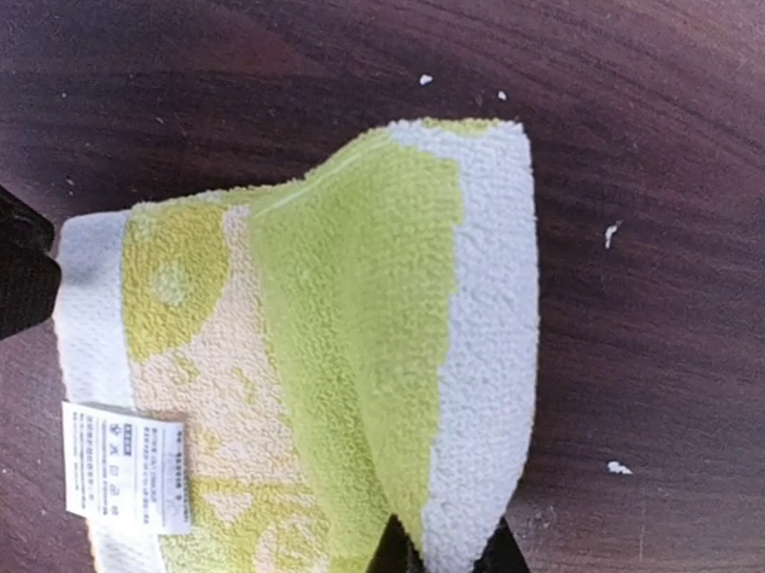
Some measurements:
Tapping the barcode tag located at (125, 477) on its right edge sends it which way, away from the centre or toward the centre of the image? away from the centre
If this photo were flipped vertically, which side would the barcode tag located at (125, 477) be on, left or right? left
